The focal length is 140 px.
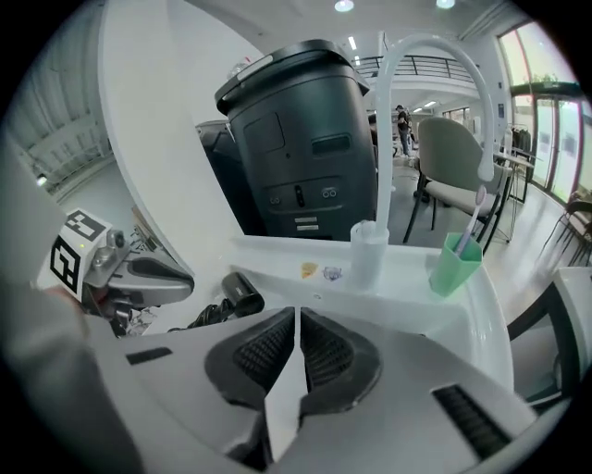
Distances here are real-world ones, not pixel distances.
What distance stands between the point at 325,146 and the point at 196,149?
1.310 feet

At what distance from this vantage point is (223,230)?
0.448 m

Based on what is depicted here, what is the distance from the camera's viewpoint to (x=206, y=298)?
0.341 meters

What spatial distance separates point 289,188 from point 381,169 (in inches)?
16.57

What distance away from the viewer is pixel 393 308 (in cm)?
20.5

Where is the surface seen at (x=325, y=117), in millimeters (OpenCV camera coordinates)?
(80, -359, 338)

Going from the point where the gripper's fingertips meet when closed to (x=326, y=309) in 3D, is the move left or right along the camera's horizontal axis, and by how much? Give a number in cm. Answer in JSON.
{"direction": "right", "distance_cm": 6.9}

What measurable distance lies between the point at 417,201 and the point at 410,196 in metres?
1.051

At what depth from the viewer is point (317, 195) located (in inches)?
19.62

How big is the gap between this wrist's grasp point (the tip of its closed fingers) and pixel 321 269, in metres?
0.199

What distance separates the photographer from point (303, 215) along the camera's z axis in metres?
0.565

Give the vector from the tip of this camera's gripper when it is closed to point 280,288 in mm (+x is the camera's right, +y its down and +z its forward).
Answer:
(-36, 71, 218)

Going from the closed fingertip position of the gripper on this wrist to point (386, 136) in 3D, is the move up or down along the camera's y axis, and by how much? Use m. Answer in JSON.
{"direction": "up", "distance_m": 0.151}

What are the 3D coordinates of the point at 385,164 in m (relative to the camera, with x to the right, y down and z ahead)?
(0.091, -0.076, 0.123)

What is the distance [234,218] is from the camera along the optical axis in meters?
0.485

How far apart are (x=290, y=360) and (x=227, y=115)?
0.851 metres

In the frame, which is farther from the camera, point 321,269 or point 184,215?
point 184,215

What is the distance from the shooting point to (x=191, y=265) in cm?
35.4

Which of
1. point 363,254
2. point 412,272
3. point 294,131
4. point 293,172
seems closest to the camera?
point 363,254

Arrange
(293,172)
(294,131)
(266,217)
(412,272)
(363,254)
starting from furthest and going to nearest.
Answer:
(266,217) > (293,172) > (294,131) > (412,272) > (363,254)

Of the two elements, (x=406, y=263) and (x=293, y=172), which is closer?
(x=406, y=263)

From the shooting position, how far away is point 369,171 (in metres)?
0.423

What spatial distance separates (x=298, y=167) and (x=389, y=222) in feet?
3.824

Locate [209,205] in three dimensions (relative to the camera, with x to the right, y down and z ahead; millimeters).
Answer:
(-283, -99, 395)

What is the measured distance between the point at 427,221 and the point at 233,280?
59.73 inches

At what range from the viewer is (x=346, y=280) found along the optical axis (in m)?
0.259
